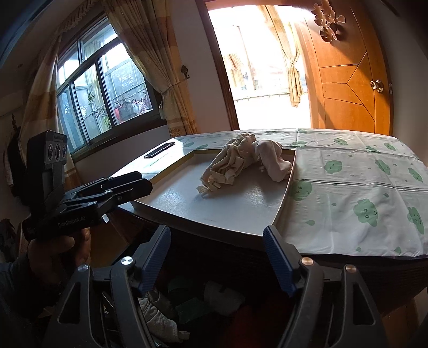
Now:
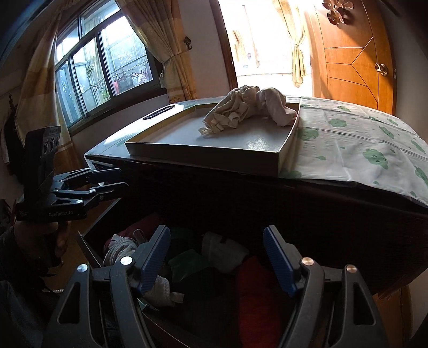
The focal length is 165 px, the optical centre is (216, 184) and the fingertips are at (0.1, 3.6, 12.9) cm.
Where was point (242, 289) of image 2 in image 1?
[237, 331]
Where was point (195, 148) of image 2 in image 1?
[193, 223]
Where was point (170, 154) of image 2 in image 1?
[170, 220]
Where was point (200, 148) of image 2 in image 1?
[198, 224]
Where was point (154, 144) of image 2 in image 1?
[155, 209]
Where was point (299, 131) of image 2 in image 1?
[293, 187]
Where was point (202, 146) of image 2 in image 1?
[200, 224]
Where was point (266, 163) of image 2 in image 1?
[255, 242]
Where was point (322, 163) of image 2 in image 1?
[310, 229]
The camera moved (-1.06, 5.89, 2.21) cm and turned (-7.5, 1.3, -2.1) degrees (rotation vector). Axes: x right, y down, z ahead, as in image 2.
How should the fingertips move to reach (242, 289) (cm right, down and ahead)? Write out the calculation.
Match in image 1: (237, 331)
Lens distortion: too large to triangulate
Depth ≈ 15.8 cm
Right of the camera ≈ 3.0 cm
Down from the camera ≈ 11.9 cm
Offset = (right, down, depth) − fingertips = (3.0, 11.9, 15.8) − (0.1, 3.6, 12.9) = (2.9, 8.3, 2.9) cm
Would closing now pinch that exact spot? no
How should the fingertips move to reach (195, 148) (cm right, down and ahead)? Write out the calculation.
Match in image 1: (193, 223)
Lens distortion: small
Corrected for the turn = (193, 223) rotated by (7.5, -1.3, 2.1) degrees = (189, 200)
Parallax in y = 200 − 148 = 52 px
Pixels from centre = 200 − 184 = 16 px
Depth = (focal length × move down − pixels from centre × move ahead) ÷ parallax = (165 × 5.89 − 16 × 2.21) ÷ 52 = (971.85 − 35.36) ÷ 52 = 936.49 ÷ 52 = 18.0 cm
Right of the camera = (x − centre x) × depth ÷ focal length = (195 − 216) × 18.0 ÷ 165 = -2.3 cm
Down from the camera = (y − centre y) × depth ÷ focal length = (148 − 184) × 18.0 ÷ 165 = -3.9 cm
Offset = (right, down, depth) − fingertips = (-2.3, -3.9, 18.0) − (0.1, 3.6, 12.9) = (-2.4, -7.5, 5.1) cm
Would closing now pinch that exact spot? no
